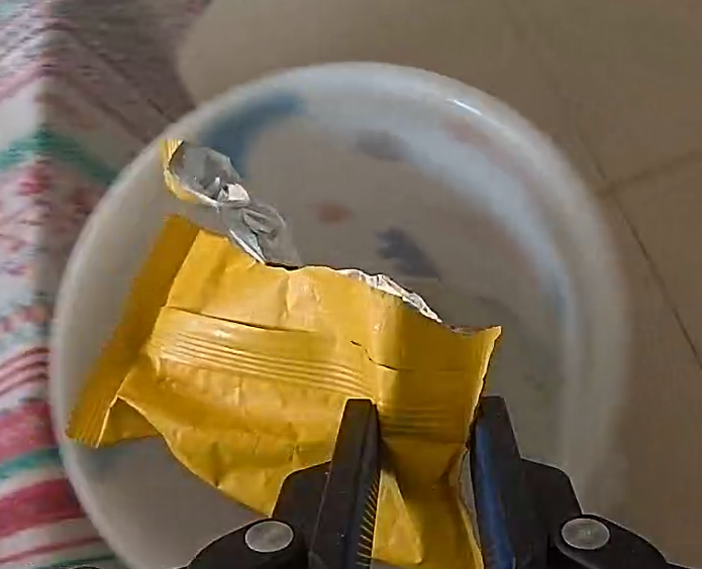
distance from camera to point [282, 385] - 14.3 centimeters.
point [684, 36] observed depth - 52.9 centimeters.
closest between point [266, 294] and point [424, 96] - Point [266, 294].
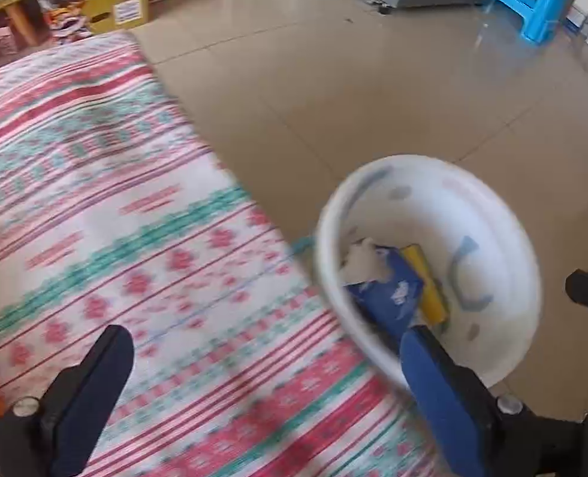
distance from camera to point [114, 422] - 15.3 centimeters.
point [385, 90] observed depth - 83.8 centimeters.
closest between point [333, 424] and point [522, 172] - Point [333, 424].
